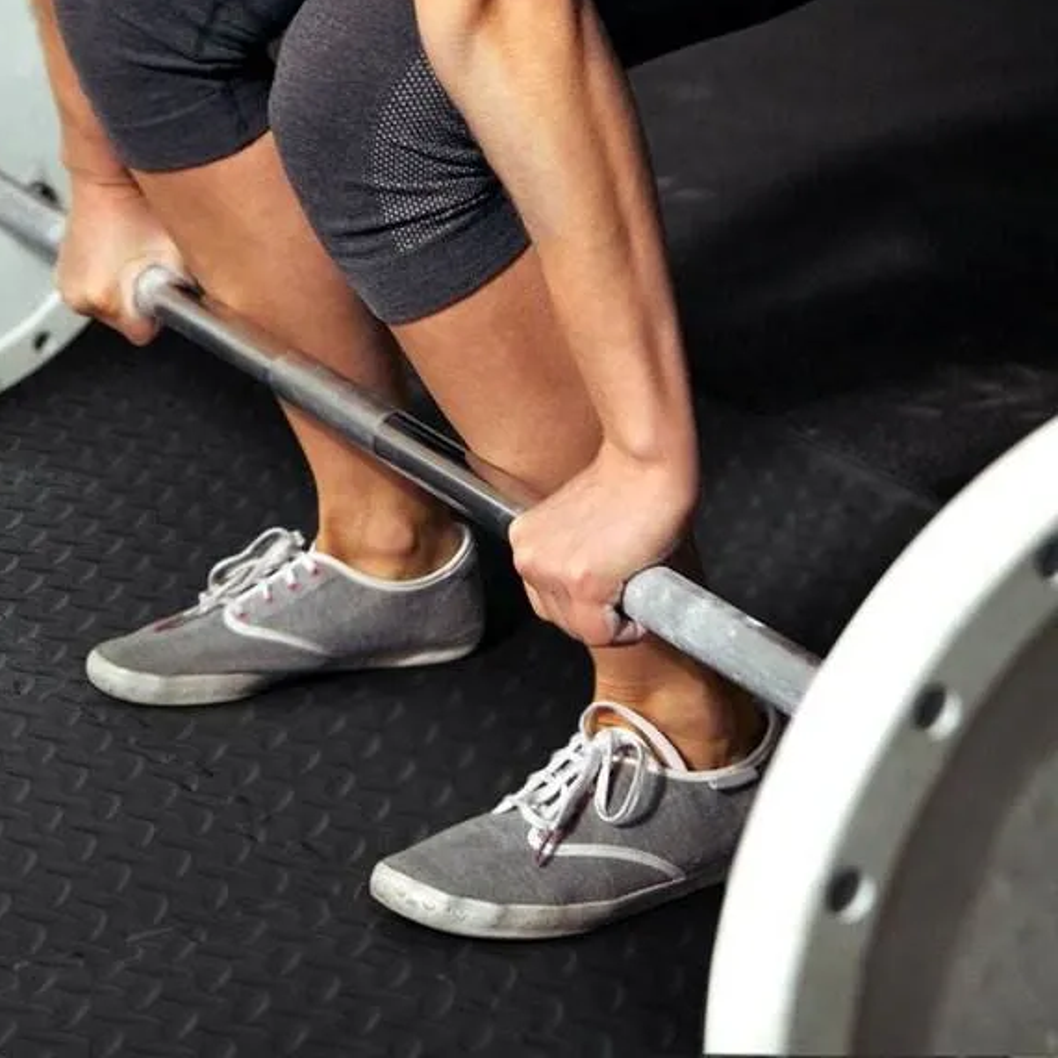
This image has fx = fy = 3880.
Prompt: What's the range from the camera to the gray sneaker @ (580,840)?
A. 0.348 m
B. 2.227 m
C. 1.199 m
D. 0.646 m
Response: B.

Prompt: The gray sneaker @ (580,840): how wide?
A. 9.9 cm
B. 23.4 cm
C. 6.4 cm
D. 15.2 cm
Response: A.

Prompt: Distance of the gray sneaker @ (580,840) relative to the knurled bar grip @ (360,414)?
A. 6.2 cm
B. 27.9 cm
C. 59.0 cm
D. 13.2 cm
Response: B.

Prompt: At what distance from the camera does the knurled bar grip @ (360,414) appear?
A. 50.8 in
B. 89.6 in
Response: B.

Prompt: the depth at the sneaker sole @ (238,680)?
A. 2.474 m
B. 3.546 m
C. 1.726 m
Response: A.

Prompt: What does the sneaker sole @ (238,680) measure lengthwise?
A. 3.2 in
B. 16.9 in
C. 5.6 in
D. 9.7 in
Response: D.

